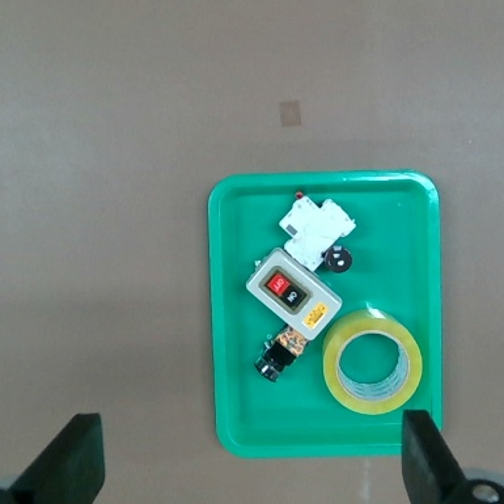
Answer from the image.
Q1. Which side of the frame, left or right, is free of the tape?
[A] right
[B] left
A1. B

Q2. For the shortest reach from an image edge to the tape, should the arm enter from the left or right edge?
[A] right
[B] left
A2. A

